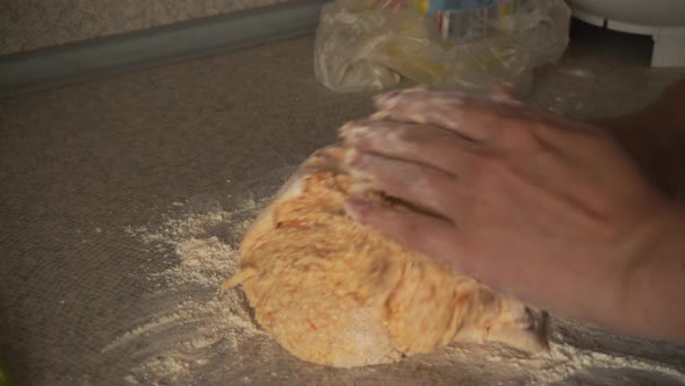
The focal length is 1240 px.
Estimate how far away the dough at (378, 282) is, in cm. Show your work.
Edges: (310, 155), (546, 350)
Real size ≈ 13.3 cm
Size in pixels = √((546 - 310)² + (350 - 155)²) = 306 px
Depth = focal length × real size / size in pixels = 1240 × 13.3 / 306 = 53.9 cm
